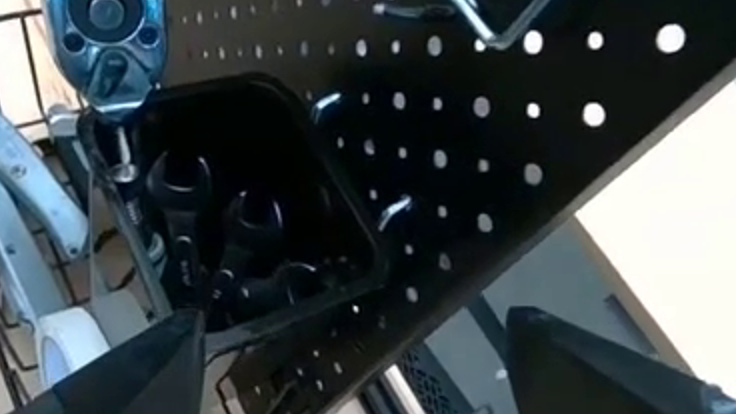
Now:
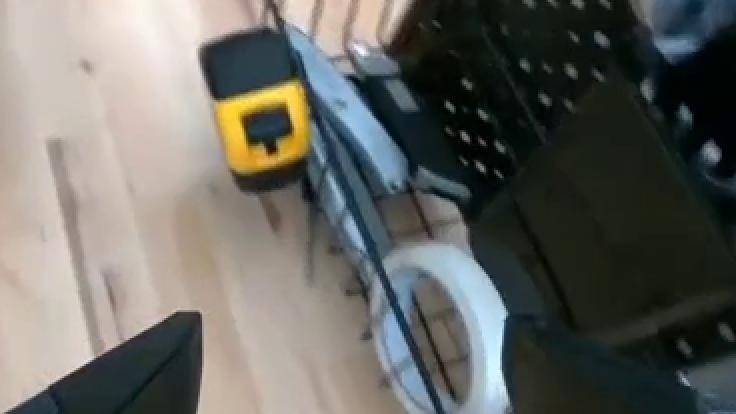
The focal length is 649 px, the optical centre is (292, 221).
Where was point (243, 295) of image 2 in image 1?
out of view
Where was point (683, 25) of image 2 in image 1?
[113, 87]
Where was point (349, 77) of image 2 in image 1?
[37, 141]
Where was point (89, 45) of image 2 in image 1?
out of view
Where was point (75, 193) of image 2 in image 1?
out of view
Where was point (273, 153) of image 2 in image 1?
out of view
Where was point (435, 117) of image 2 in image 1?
hidden
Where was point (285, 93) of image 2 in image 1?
out of view
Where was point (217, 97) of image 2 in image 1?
out of view
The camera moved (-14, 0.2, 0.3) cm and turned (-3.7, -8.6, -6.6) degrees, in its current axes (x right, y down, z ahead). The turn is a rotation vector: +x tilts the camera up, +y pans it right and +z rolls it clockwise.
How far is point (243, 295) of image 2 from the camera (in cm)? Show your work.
Same point in image 1: out of view, so can't triangulate
Depth ~ 41.9 cm
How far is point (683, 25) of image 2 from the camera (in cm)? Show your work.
Same point in image 1: (113, 87)
Lens distortion: small
Corrected for the turn = (113, 87) rotated by (3.7, 8.6, 6.6) degrees = (231, 33)
Shift in x = 231 - 683 = -452 px
Pixels from centre = 231 - 292 = -61 px
Depth = (focal length * move right - pixels from centre * move ahead) / shift = (649 * (-14) - (-61) * 0.3) / (-452) = (-9086 - (-18.3)) / (-452) = -9067.7 / (-452) = 20.1 cm
